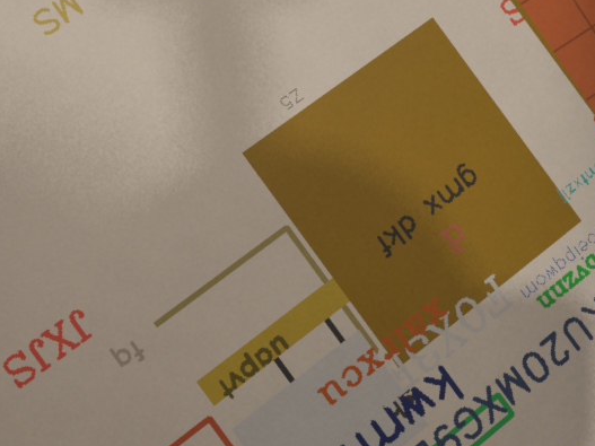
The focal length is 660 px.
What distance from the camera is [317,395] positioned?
157 millimetres

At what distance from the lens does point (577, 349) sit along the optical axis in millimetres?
168

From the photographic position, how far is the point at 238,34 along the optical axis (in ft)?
0.518

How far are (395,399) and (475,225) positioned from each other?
4.7 centimetres

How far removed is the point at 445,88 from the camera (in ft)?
0.545

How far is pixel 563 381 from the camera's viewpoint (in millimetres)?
167

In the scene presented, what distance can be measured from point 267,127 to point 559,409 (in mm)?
99

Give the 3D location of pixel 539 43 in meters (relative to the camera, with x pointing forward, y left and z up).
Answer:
(0.171, -0.062, 0.046)

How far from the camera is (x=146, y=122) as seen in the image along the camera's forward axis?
15.3 cm

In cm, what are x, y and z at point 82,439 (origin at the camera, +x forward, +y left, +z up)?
(14.7, 4.8, -4.9)

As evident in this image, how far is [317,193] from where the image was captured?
0.159 metres

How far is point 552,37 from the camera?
17.3cm

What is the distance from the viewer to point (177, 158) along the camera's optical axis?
0.154 meters

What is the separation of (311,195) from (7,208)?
7.1 cm

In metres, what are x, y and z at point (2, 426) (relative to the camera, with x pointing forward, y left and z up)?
(0.144, 0.066, -0.045)
